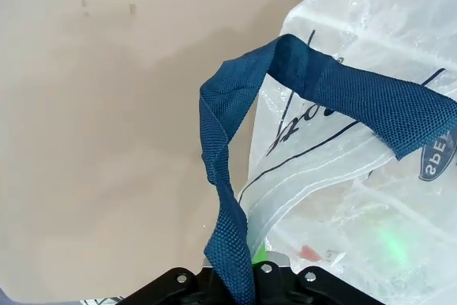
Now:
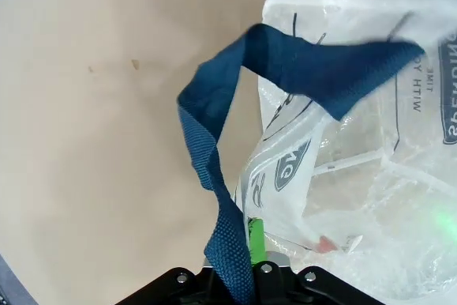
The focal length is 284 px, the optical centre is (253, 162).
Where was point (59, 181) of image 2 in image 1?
[22, 127]
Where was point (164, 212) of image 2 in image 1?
[125, 181]
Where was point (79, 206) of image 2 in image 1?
[37, 158]
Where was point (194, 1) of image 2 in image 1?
out of view
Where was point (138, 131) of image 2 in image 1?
[118, 90]
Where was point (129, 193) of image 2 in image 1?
[93, 155]
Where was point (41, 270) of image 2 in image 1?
out of view
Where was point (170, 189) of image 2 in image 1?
[136, 158]
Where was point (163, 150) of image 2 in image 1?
[139, 116]
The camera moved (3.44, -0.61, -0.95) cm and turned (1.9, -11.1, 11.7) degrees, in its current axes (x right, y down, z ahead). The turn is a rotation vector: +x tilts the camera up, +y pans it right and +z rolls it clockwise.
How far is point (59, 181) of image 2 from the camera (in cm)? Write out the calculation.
Match in image 1: (22, 127)
Lens distortion: too large to triangulate
Depth by eye ~ 32.5 cm
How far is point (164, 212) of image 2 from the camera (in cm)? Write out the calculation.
Match in image 1: (125, 181)
Lens distortion: too large to triangulate
Depth by eye ~ 37.0 cm
